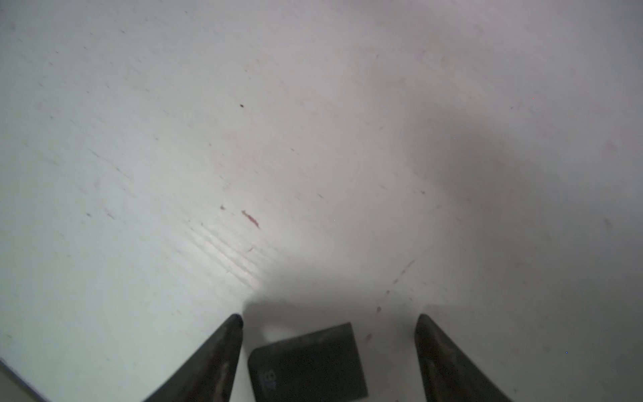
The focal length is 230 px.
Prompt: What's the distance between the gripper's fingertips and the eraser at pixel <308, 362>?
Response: Straight-line range from the fingertips to the eraser at pixel <308, 362>: 13 millimeters.

